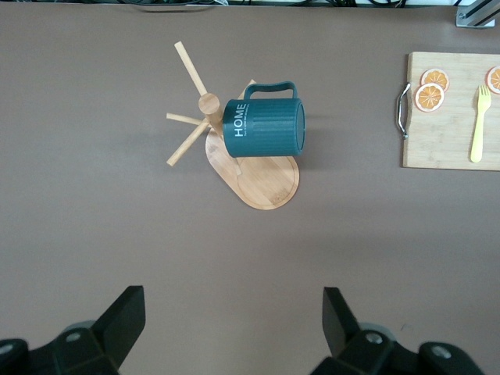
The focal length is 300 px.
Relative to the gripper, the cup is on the right.
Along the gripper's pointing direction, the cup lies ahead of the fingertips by 23.4 centimetres.
